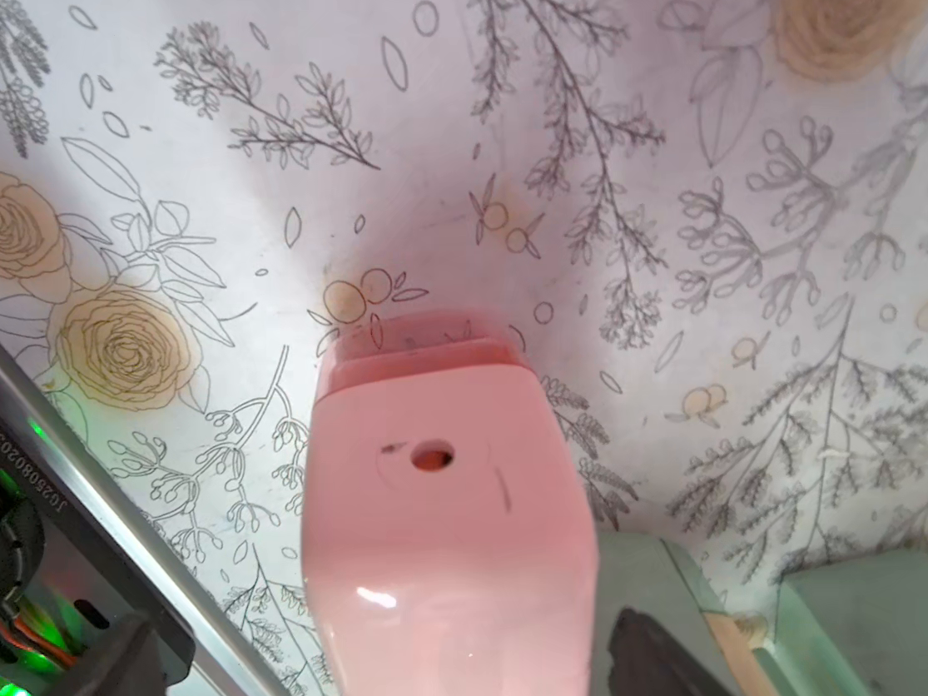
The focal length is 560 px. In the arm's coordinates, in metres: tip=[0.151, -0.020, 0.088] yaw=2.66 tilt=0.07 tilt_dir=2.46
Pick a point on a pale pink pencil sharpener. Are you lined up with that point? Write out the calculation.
Pale pink pencil sharpener: pixel (444, 533)
Going straight down, the gripper lands at: (391, 619)
Offset right in the picture: about 0.009 m
Offset up in the picture: about 0.013 m
Picture right, in the arm's axes = (cos(yaw), sin(yaw)) = (cos(2.66), sin(2.66)) = (-0.886, 0.463)
Picture up, in the arm's axes = (-sin(yaw), cos(yaw)) = (-0.463, -0.886)
Move = offset right * picture right + offset up * picture up = 0.009 * (-0.886, 0.463) + 0.013 * (-0.463, -0.886) = (-0.014, -0.007) m
Target = tip + move = (0.151, -0.020) + (-0.014, -0.007) = (0.137, -0.027) m
Length of the move = sqrt((-0.014)^2 + (-0.007)^2) = 0.016 m
Lined up (within 0.02 m)? 0.016 < 0.02, so yes
